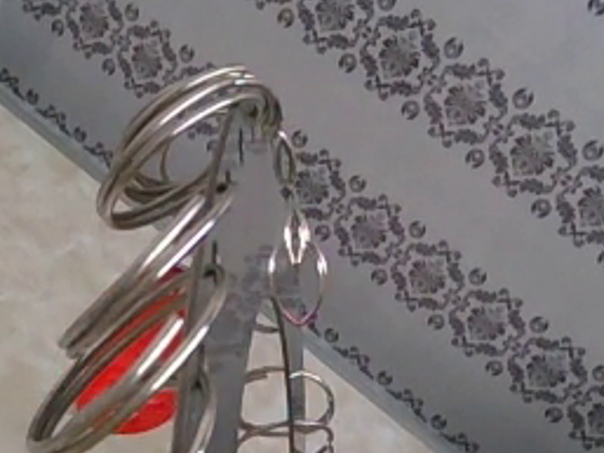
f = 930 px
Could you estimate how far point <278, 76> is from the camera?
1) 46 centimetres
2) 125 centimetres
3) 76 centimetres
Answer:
3
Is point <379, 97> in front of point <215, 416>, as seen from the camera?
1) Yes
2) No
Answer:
2
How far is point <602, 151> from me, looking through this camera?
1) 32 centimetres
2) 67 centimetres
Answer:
2
